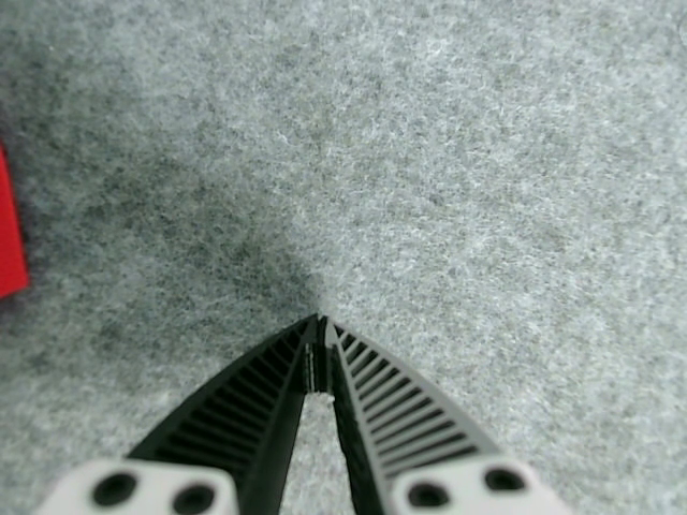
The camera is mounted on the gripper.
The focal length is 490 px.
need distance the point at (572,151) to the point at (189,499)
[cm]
13.1 cm

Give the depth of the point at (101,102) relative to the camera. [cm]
12.2 cm

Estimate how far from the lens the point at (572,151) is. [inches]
5.5 in

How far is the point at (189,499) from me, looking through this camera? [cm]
7.1 cm

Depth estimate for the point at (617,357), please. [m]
0.144 m

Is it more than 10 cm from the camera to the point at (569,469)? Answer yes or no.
yes

